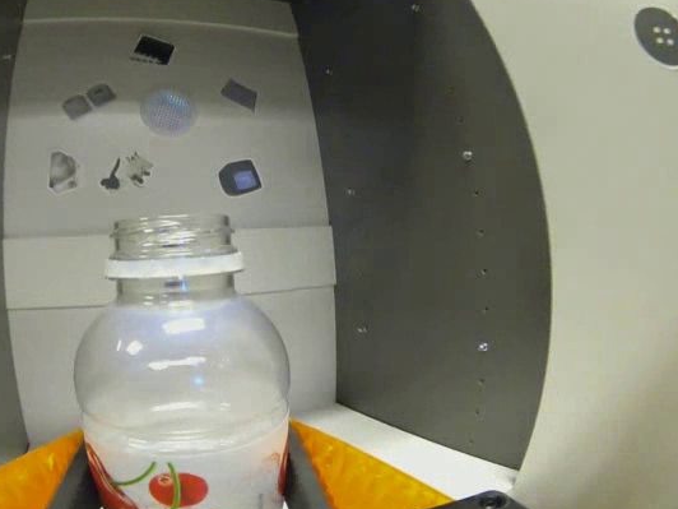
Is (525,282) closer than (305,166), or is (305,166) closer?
(525,282)

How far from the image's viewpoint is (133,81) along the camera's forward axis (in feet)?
1.64

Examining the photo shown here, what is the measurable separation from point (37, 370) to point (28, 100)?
429 millimetres

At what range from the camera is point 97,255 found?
46.0cm

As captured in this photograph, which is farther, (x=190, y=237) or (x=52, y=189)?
(x=52, y=189)

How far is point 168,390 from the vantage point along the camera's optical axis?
0.317 ft

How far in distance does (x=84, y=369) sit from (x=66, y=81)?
55.4 cm

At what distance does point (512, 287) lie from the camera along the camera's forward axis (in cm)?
40.0

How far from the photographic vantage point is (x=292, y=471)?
12.0 centimetres

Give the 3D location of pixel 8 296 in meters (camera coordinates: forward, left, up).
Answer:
(0.390, 0.403, -0.065)

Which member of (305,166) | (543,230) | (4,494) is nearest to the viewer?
(4,494)

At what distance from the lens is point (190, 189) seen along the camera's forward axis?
56.0 centimetres

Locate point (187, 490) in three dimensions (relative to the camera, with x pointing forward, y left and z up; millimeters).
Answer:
(93, 36, -77)

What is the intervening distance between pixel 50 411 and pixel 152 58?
615 mm

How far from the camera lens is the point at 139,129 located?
509 mm

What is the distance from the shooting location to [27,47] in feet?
1.30

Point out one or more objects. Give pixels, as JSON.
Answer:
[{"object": "shelf", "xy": [394, 443]}]

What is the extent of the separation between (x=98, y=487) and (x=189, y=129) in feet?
1.87
